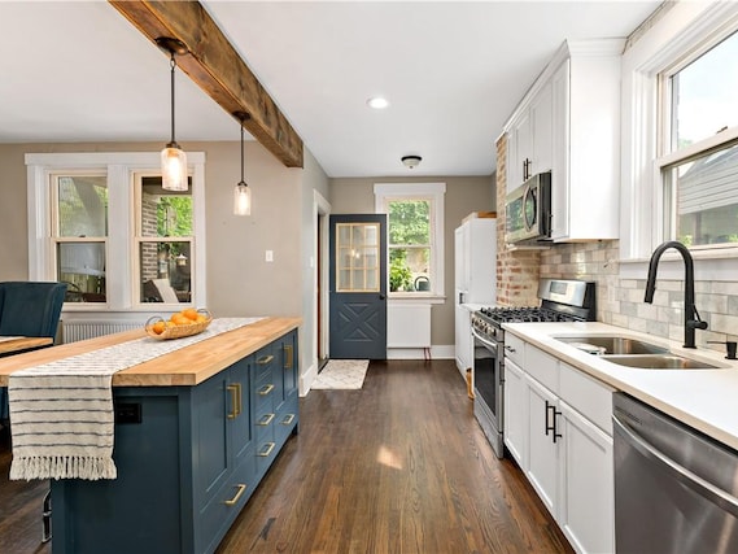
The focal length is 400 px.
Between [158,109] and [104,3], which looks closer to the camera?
[104,3]

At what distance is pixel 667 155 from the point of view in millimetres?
1953

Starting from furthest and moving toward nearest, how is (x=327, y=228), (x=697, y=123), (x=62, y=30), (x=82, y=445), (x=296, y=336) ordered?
(x=327, y=228)
(x=296, y=336)
(x=62, y=30)
(x=697, y=123)
(x=82, y=445)

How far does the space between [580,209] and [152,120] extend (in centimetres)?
349

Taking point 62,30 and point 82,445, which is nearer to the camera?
point 82,445

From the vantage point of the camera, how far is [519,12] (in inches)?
78.1

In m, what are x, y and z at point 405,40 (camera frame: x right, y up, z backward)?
(0.21, 1.34, -2.25)

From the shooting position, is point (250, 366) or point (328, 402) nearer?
point (250, 366)

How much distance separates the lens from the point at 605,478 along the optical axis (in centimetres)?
133

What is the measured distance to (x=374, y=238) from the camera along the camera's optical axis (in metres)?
5.52

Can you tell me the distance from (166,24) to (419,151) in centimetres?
302

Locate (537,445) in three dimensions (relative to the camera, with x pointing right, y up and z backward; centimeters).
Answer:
(85, -85, -196)

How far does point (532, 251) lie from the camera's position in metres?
3.51

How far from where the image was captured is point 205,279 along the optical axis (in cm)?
411

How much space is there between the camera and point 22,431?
1.46 m

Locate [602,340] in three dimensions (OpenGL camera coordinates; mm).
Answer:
(1210, -329, -2003)

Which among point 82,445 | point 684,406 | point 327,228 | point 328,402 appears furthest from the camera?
point 327,228

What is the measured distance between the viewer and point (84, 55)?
2492 millimetres

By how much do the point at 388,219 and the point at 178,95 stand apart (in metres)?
3.13

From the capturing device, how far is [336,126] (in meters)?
3.63

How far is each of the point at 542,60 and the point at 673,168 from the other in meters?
1.03

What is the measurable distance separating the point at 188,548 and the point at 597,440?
156cm

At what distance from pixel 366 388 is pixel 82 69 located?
11.4ft
